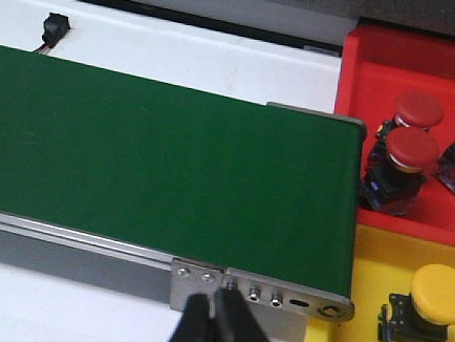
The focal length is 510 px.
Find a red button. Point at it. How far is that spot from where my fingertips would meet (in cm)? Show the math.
Where the fingertips would meet: at (222, 333), depth ≈ 11.7 cm
Red button: at (418, 109), depth ≈ 39.8 cm
Ahead = object depth - fingertip depth = 39.8 - 11.7 = 28.1 cm
Right of the fingertips ≈ 15.7 cm
Down from the fingertips ≈ -9.5 cm
Distance = √(ahead² + right² + down²) = √(28.1² + 15.7² + (-9.5)²) = 33.6 cm
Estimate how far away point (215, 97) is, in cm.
40.1
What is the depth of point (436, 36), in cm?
51.9
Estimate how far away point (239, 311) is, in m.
0.101
